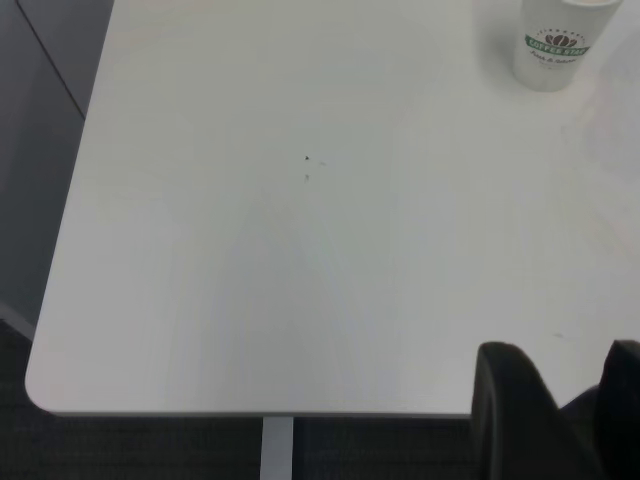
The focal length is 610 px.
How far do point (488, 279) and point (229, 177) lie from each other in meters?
0.253

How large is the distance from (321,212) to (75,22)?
0.760 meters

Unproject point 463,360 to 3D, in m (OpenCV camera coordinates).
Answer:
(0.109, 0.091, 0.491)

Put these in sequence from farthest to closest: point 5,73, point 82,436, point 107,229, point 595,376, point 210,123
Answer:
point 82,436 > point 5,73 > point 210,123 > point 107,229 > point 595,376

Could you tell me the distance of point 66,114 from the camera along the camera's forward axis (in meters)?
1.085

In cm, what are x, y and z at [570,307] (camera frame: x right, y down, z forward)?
(20.1, 5.0, 51.0)

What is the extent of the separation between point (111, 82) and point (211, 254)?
23.1 centimetres

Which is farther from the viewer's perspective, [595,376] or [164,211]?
[164,211]

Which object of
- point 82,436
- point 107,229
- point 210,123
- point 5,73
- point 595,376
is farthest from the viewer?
point 82,436

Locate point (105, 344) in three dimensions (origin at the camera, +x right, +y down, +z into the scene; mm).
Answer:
(-182, 80, 506)

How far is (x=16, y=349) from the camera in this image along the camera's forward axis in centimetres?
142.2

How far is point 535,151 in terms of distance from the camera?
0.580 metres

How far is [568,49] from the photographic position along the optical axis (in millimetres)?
564

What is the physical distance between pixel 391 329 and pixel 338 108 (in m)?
0.235

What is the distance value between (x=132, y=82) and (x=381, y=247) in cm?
31.3

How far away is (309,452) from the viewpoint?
1290 millimetres

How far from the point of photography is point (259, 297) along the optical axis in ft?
1.709

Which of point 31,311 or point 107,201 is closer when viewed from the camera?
point 107,201

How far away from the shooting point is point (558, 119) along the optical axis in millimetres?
596

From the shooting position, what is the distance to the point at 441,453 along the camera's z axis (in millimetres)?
1283

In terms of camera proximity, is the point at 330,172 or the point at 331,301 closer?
the point at 331,301

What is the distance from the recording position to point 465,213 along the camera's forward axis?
1.813 ft

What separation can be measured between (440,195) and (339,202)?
9.3 centimetres
